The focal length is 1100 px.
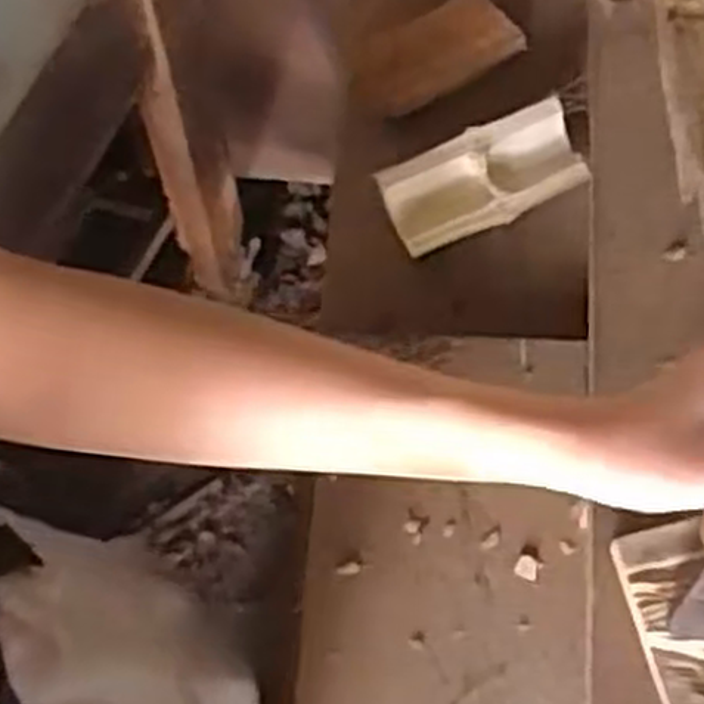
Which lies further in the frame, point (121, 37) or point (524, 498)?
point (121, 37)

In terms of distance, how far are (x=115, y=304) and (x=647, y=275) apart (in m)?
0.389

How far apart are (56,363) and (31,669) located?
4.23 inches

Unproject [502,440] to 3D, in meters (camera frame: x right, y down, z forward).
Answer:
(0.055, 0.032, 0.401)

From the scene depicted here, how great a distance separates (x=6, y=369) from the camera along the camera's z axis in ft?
1.189

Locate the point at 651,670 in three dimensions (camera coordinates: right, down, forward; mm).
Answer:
(149, 159, 548)

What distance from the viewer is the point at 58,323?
0.370 meters

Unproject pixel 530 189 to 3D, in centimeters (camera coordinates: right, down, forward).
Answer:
(11.5, -10.5, 69.9)

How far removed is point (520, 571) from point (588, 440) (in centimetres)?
29.5

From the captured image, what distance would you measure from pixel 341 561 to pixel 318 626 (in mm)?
40

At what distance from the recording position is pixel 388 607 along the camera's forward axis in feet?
2.188

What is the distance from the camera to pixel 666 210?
0.657 metres

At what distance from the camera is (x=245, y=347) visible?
1.293 feet

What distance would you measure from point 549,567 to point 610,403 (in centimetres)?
28.7

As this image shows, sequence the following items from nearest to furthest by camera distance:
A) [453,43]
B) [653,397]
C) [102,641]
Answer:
[653,397] → [102,641] → [453,43]

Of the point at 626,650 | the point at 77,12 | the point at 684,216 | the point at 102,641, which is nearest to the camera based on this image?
the point at 102,641

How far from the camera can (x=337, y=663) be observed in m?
0.659

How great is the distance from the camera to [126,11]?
0.910m

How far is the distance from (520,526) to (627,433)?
30.1cm

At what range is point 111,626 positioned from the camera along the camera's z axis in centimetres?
45.8

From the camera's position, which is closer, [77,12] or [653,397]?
[653,397]

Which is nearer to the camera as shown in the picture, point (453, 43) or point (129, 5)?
point (453, 43)

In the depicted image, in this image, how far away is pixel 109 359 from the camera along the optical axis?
381 millimetres
